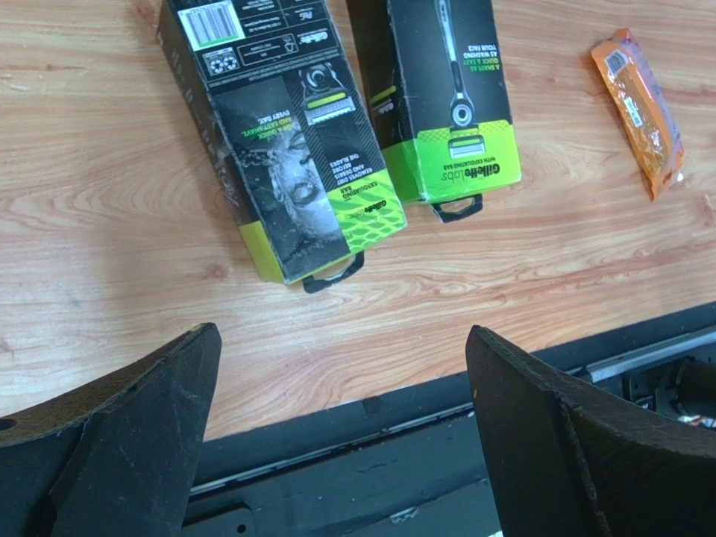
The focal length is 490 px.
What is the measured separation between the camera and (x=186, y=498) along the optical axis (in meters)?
0.117

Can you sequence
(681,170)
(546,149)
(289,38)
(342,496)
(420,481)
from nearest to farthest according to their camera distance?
(289,38) < (342,496) < (420,481) < (546,149) < (681,170)

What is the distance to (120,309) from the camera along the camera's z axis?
30.5cm

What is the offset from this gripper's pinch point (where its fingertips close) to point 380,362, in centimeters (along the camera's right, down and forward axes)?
(2.3, 5.6, 24.5)

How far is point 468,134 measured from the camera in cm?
36.7

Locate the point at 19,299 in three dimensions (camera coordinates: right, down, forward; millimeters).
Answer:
(-201, 18, 280)

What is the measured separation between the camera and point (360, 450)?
38.4 centimetres

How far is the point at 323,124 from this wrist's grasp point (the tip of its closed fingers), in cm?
19.9

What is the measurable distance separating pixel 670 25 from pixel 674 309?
0.329 meters

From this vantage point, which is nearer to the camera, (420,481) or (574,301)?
(420,481)

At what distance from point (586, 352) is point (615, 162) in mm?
206

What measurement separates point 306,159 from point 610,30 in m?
0.411

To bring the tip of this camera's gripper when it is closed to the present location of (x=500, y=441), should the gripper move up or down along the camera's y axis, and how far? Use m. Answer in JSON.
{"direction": "down", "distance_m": 0.021}

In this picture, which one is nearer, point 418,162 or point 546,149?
point 418,162

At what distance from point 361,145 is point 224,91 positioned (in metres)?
0.094

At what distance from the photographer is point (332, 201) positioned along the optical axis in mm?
316

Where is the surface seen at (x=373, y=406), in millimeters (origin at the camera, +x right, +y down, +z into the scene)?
(12, 114, 400)

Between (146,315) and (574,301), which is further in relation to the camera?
(574,301)

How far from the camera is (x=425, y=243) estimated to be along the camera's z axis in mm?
412

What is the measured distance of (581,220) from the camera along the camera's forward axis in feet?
1.638

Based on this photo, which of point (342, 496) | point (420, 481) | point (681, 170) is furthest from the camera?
point (681, 170)

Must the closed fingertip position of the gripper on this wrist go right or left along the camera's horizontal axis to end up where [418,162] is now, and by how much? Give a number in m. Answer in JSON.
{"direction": "right", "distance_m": 0.047}

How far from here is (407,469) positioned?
0.402 m

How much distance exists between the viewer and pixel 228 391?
337 mm

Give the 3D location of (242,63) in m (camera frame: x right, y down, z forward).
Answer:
(-0.068, -0.121, 0.286)

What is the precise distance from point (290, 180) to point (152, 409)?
224 millimetres
